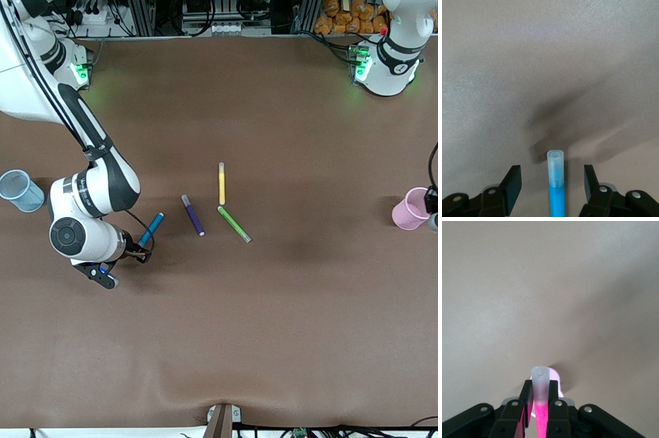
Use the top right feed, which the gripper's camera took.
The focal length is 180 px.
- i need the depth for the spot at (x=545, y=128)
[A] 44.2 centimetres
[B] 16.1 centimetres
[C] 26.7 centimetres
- B
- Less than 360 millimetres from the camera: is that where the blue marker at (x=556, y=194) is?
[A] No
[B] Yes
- B
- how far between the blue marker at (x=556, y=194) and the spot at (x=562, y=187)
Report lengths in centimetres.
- 0.8 centimetres
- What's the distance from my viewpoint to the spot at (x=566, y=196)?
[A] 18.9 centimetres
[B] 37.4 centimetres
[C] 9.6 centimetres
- A
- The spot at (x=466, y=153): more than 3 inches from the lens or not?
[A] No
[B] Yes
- B
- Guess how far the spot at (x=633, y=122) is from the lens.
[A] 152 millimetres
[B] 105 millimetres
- A
